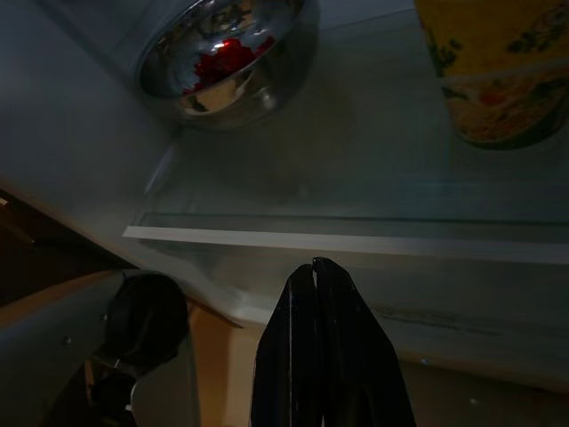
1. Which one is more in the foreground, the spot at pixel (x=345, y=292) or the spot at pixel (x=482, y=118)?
spot at pixel (x=345, y=292)
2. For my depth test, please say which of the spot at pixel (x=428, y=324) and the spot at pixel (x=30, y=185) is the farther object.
spot at pixel (x=428, y=324)
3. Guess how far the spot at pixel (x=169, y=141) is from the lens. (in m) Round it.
0.47
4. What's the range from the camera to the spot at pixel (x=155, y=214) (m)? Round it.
0.41
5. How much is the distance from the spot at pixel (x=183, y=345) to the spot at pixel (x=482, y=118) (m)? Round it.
0.37
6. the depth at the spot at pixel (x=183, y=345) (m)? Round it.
0.42
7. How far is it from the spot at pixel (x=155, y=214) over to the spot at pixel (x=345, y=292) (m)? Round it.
0.37
